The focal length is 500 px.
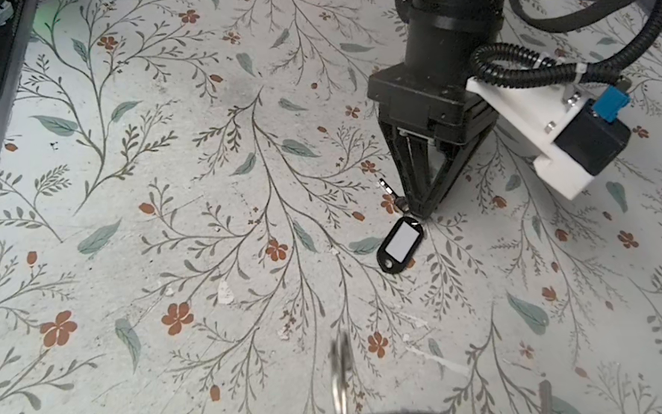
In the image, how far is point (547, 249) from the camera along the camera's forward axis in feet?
1.267

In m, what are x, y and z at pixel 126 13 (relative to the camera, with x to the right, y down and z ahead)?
(-0.184, -0.165, 0.450)

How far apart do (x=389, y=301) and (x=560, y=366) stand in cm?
12.0

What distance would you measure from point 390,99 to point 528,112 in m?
0.083

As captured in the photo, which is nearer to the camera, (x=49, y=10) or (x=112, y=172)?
(x=112, y=172)

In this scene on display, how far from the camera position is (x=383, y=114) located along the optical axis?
12.94 inches

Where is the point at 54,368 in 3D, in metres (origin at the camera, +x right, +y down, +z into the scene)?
(-0.148, 0.080, 0.285)

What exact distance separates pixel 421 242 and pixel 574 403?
13.6cm

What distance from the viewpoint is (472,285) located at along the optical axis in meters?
0.357

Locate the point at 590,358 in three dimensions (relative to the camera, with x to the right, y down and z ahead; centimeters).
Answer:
(17.7, 9.5, 34.3)

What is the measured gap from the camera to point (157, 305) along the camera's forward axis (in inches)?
12.31

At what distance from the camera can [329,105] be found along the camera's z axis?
16.98 inches

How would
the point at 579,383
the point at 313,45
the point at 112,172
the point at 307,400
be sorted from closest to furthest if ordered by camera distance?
the point at 307,400 → the point at 579,383 → the point at 112,172 → the point at 313,45

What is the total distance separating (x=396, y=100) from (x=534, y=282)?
0.551 ft

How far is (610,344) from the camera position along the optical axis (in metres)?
0.351

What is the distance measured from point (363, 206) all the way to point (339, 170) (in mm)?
36

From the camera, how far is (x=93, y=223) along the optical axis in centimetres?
33.5

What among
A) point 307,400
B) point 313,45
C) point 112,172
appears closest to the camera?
point 307,400

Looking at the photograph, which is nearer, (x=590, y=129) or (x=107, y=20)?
(x=590, y=129)

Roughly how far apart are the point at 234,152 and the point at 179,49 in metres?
0.120

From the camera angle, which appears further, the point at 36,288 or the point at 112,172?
the point at 112,172

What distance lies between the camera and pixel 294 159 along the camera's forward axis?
39.2cm

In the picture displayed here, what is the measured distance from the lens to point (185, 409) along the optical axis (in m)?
0.285
